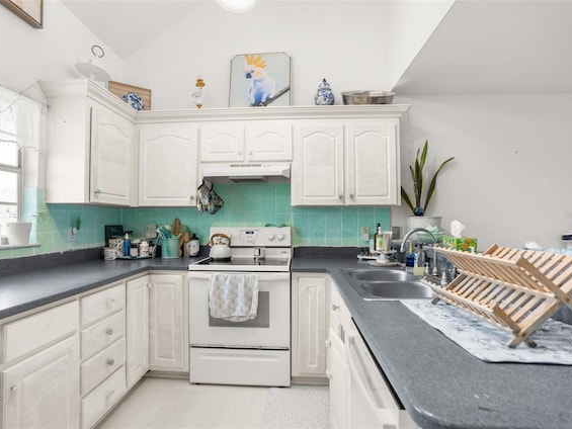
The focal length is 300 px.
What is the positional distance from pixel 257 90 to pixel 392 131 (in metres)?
1.28

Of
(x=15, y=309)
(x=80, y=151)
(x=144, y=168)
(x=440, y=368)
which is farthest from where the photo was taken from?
(x=144, y=168)

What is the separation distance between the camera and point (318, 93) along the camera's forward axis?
2.68 meters

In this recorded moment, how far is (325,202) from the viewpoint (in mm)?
2532

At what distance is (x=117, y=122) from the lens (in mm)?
2361

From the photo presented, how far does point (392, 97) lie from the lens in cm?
258

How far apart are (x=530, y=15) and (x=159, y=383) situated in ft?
10.9

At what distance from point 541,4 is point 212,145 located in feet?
7.34

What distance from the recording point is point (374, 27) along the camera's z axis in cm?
286

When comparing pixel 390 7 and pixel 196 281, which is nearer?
pixel 196 281

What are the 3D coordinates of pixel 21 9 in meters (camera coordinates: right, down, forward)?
(-1.64, -1.27, 1.82)

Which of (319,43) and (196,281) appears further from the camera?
(319,43)

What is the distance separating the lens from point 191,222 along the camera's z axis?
2.88 meters

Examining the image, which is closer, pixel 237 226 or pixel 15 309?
pixel 15 309

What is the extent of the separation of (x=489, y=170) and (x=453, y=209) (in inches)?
18.7

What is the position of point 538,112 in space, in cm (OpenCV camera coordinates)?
(222, -90, 274)

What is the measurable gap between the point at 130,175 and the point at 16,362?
5.50 ft

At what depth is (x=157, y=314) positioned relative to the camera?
2244mm

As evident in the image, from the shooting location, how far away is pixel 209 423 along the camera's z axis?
1809 millimetres

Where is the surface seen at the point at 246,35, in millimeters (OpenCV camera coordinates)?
(-388, -1739, 2928)

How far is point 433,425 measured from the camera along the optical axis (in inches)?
19.9

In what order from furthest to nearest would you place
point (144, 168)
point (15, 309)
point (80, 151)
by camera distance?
1. point (144, 168)
2. point (80, 151)
3. point (15, 309)

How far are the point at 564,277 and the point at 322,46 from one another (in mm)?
2799
